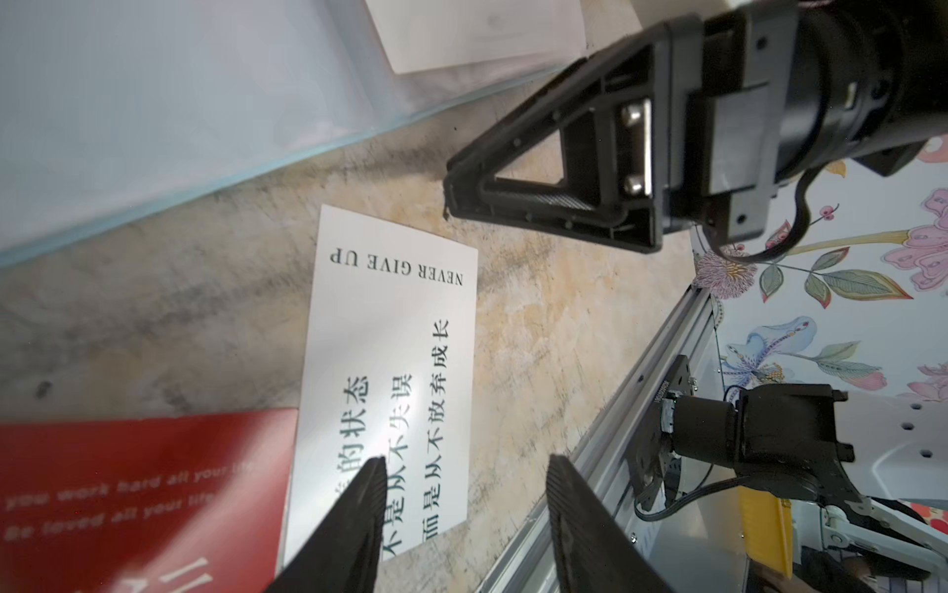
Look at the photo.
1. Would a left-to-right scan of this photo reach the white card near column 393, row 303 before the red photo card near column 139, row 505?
no
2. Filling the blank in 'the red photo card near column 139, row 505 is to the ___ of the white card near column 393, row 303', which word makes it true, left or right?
left
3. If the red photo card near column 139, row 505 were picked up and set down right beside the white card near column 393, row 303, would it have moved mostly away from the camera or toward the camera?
away from the camera
